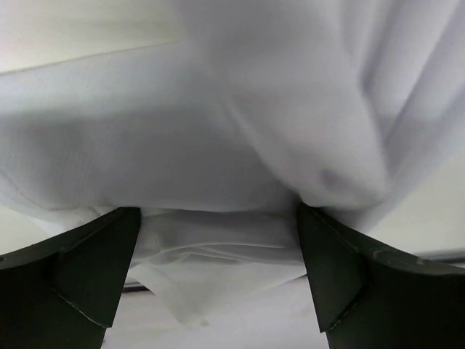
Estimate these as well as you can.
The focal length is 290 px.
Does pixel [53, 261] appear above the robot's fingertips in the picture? No.
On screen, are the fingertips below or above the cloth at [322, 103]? The fingertips appear below the cloth at [322, 103] in the photo.
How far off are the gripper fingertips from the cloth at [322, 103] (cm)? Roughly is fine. It measures 8 cm.
